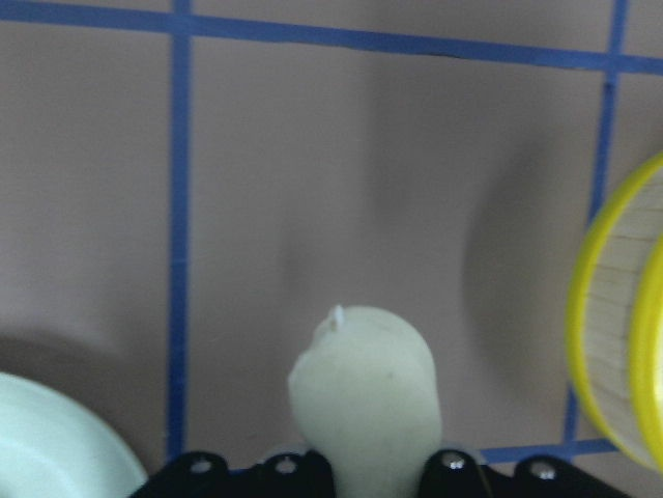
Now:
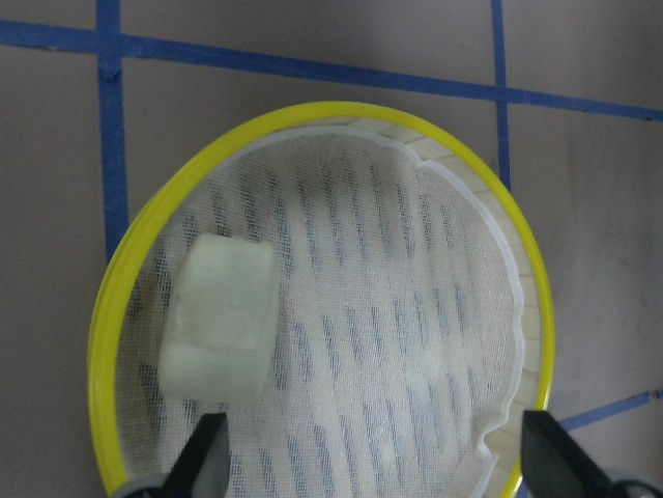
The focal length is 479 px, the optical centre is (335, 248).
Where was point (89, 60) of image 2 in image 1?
[598, 76]
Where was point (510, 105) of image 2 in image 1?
out of view
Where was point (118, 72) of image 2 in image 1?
[614, 84]
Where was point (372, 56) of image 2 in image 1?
out of view
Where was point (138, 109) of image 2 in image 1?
[623, 113]
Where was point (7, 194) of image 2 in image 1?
[539, 175]
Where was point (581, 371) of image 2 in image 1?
out of view
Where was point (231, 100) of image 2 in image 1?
out of view
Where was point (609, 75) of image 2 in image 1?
out of view
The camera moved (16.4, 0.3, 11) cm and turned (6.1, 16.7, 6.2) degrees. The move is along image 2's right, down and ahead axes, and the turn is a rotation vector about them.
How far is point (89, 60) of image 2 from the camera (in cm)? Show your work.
Match in image 1: (598, 76)
Lens distortion: small
Without the rotation = (598, 76) rotated by (-6.1, -16.7, -6.2) degrees = (418, 129)
Shift in x = 418 - 89 = 329 px
Pixels from centre = 418 - 335 = 83 px
Depth = (focal length * move right - pixels from centre * move ahead) / shift = (479 * 16.4 - 83 * 11) / 329 = (7855.6 - 913) / 329 = 6942.6 / 329 = 21.1 cm
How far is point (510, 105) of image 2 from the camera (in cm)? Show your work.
Match in image 1: out of view, so can't triangulate
Depth: about 33.0 cm
